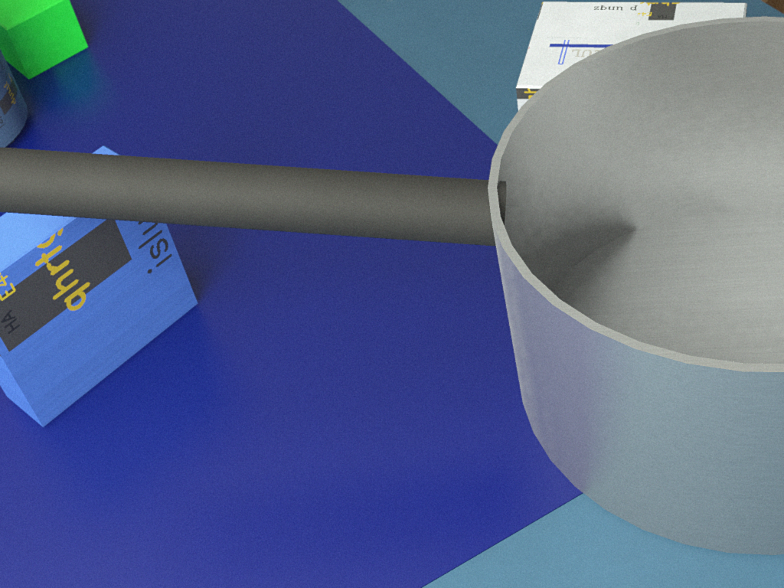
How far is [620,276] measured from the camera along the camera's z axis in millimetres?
481

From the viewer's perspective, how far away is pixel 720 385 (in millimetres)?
330

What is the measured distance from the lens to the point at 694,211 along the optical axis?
497 millimetres

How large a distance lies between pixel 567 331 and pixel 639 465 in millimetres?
55

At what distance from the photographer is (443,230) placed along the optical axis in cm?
39.3

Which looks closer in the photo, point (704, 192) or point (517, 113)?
point (517, 113)

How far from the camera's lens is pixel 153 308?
1.625 ft

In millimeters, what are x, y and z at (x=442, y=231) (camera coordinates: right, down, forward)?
(17, -21, 393)

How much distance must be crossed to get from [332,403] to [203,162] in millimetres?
115

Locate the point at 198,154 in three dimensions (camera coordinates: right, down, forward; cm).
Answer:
(-9.6, -6.9, 59.0)

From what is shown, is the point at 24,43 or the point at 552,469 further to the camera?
the point at 24,43

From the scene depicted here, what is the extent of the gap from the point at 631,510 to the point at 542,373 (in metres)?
0.057

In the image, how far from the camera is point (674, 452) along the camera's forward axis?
0.361m

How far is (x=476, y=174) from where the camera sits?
0.545 meters

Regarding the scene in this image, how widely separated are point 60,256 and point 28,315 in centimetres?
2.5

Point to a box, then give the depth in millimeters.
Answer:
(80, 302), 465 millimeters

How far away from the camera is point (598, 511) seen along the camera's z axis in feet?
1.349

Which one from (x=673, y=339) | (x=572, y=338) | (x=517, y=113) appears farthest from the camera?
(x=673, y=339)
